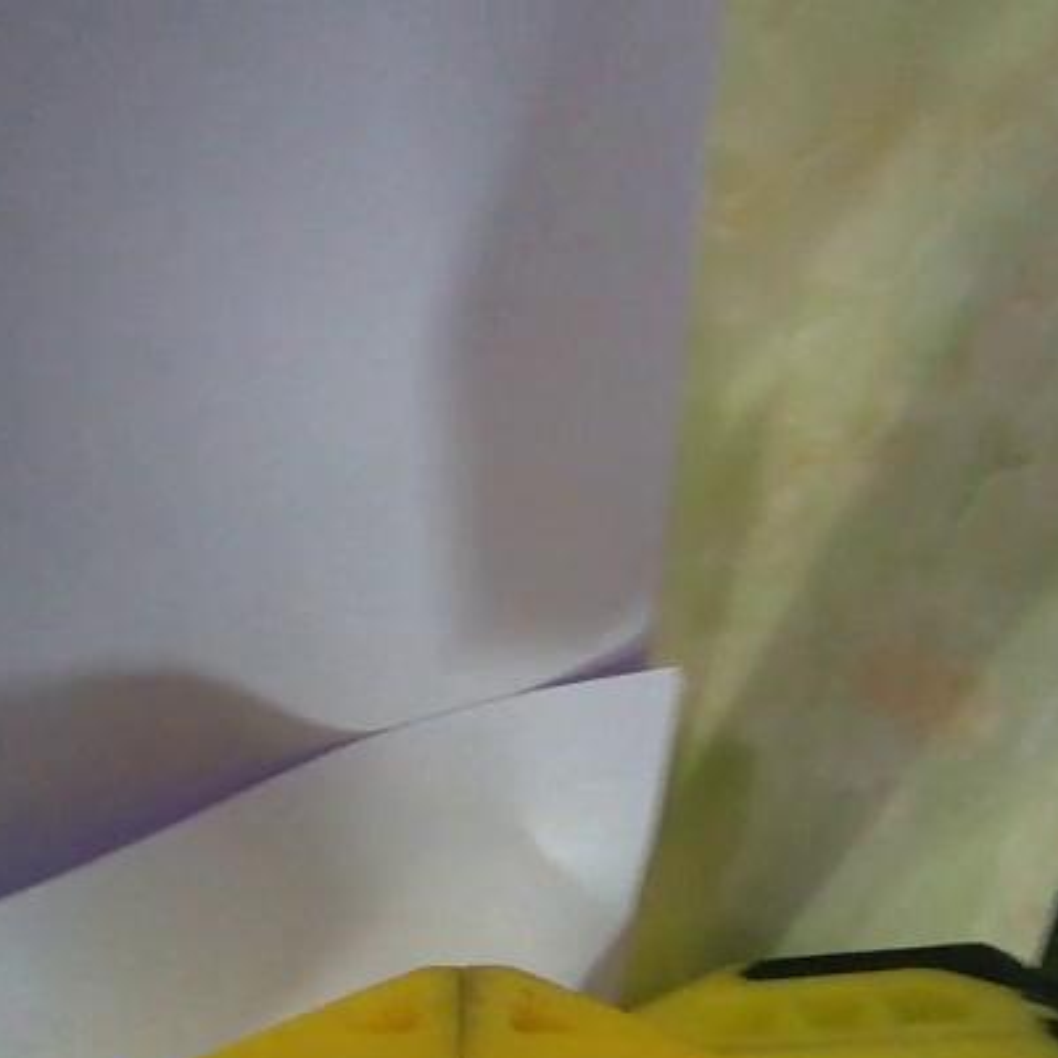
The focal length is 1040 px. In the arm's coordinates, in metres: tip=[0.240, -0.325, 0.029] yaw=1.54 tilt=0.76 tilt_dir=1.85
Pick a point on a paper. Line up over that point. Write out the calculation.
Paper: at (484, 832)
Where the gripper would land: (364, 890)
Gap right in the picture ≈ 0.017 m
Gap up in the picture ≈ 0.002 m
Picture right, in the arm's axes = (cos(yaw), sin(yaw)) = (cos(1.54), sin(1.54)) = (0.031, 1.000)
Picture up, in the arm's axes = (-sin(yaw), cos(yaw)) = (-1.000, 0.031)
Move = gap right × picture right + gap up × picture up = 0.017 × (0.031, 1.000) + 0.002 × (-1.000, 0.031) = (-0.001, 0.017) m
New position = tip + move = (0.240, -0.325) + (-0.001, 0.017) = (0.239, -0.308) m
Distance to move = √((-0.001)² + 0.017²) = 0.017 m
Already lined up (within 0.02 m)? 0.017 < 0.02, so yes
